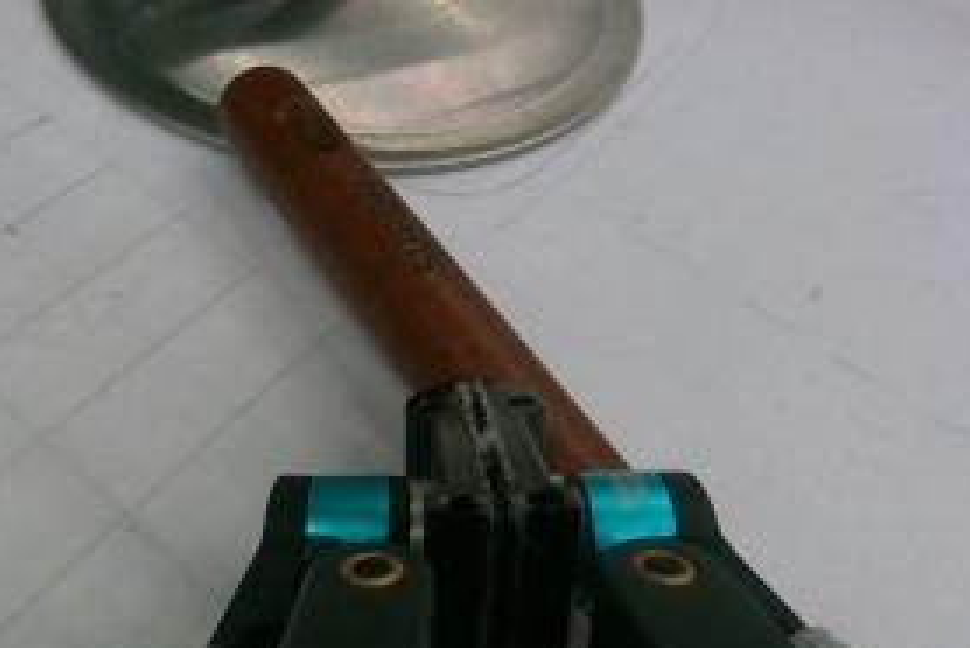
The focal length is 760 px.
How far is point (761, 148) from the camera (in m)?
0.171
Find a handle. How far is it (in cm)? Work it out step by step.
Location: (379, 225)
Edges: (368, 324), (448, 256)
Span in the image = √((448 − 368)² + (324 − 256)²) = 105 px
Physical span ≈ 1.5 cm
Distance from the camera = focal length × physical span ÷ span in the image = 760 × 1.5 ÷ 105 = 10.9 cm
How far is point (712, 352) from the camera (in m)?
0.139
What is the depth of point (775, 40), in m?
0.195
